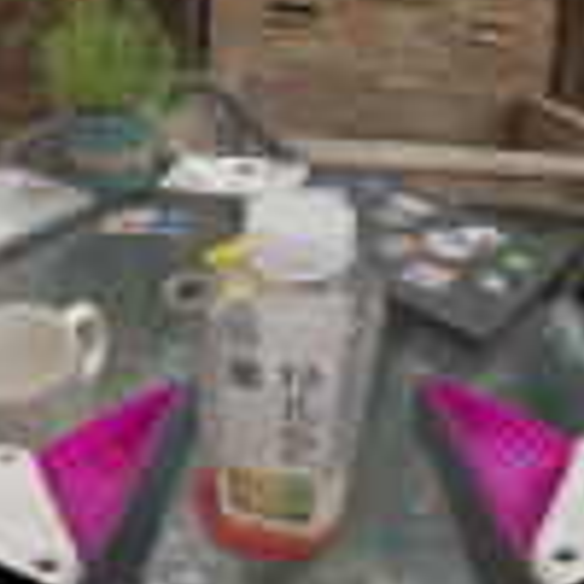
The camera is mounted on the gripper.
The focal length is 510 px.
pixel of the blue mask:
not visible
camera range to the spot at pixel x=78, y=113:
61.8 cm
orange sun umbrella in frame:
no
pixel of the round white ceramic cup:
x=20, y=359
